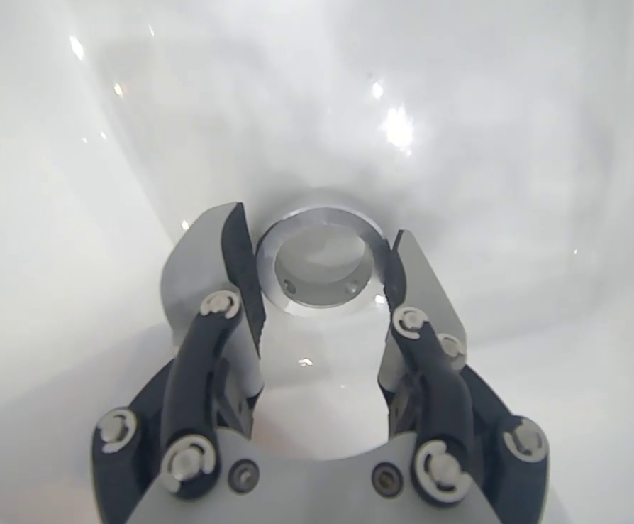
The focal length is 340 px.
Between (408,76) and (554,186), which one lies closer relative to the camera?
(408,76)

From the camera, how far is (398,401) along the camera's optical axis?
8.8 cm

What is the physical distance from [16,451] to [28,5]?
0.240m

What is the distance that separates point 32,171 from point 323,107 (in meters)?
0.104

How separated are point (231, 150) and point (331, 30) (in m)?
0.049

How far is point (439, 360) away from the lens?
83mm

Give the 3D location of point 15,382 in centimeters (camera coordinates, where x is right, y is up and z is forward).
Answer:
(-15.4, -6.2, 16.1)

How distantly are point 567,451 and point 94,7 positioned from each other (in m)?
0.352

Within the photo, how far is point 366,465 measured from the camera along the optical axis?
6.5 centimetres

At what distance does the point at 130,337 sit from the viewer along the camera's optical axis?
0.153 metres

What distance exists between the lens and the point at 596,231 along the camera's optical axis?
14.4 centimetres

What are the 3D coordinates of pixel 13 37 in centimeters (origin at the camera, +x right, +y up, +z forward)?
(-9.2, 6.7, 8.8)

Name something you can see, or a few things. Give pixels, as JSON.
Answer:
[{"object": "metal ring", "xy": [320, 299]}]

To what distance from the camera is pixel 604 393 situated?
20.5cm

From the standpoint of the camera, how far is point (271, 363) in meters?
0.168

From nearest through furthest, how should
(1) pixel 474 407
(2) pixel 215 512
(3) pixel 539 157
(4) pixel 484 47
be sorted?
(2) pixel 215 512 → (1) pixel 474 407 → (4) pixel 484 47 → (3) pixel 539 157

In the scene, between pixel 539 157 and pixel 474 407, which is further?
pixel 539 157

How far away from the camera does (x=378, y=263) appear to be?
0.134 meters
